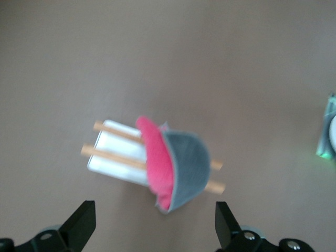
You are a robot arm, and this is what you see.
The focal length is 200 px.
[request] Are you pointing at the towel @ (178,165) closely enough that the miss is under 1 centimeter?
[reply] no
[request] From the tips of the fingers, how far forward along the approach axis is the towel @ (178,165)? Report lengths in centimetres.
[reply] 14.7 centimeters
